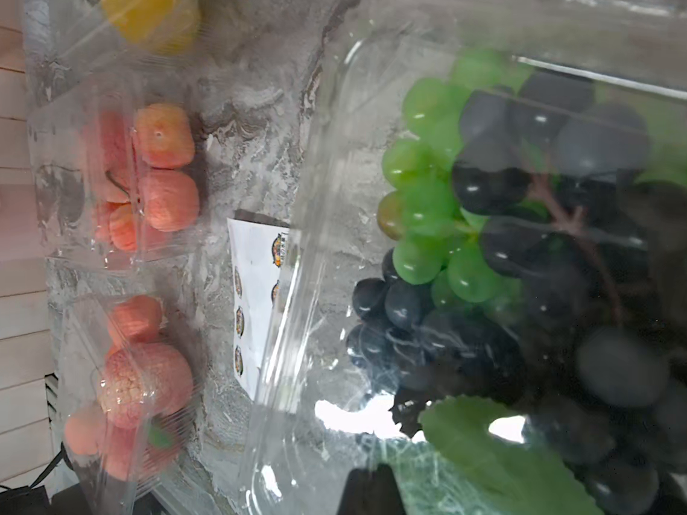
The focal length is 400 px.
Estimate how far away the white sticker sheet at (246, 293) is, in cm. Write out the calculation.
Actual size ≈ 11.5 cm
Endpoints: (234, 362), (260, 215)
Apparent size = √((260 − 234)² + (362 − 215)²) = 149 px
Depth = focal length × actual size / apparent size = 400 × 11.5 / 149 = 30.9 cm
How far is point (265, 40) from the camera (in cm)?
25.8
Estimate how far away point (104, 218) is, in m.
0.314
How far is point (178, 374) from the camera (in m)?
0.340
